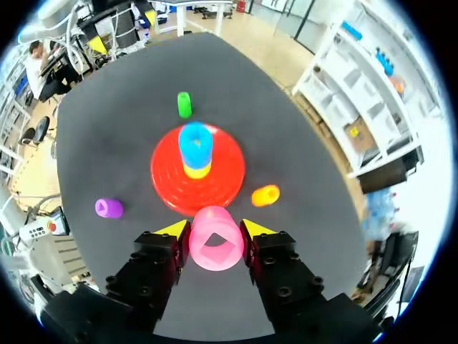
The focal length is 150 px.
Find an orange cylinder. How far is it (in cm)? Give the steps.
Position in the image: (265, 194)
Endpoints: (263, 187), (269, 205)
Size in the image = √((269 − 263)² + (205 − 187)²) = 19 px
Physical size ≈ 3.1 cm
Distance from the camera = focal length × physical size / size in the image = 150 × 3.1 / 19 = 24.5 cm
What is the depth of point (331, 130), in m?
1.19
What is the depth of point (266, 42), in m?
1.70
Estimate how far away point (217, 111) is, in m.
0.33
